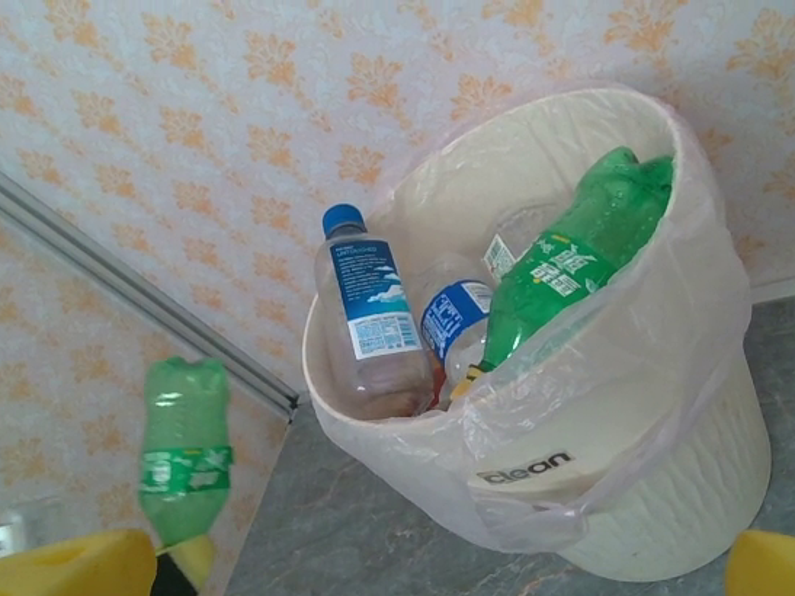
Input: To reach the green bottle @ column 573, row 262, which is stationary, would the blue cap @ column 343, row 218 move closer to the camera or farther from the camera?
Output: Closer
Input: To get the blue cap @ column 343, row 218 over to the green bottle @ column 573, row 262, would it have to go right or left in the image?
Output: Right
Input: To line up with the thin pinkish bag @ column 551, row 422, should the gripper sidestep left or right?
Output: Right
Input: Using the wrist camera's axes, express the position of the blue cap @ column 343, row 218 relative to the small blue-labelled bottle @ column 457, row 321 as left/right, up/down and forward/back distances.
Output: Left by 8.0 cm / up by 7.7 cm / forward by 6.9 cm
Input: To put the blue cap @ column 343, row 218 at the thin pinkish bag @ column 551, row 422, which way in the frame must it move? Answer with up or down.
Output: Down
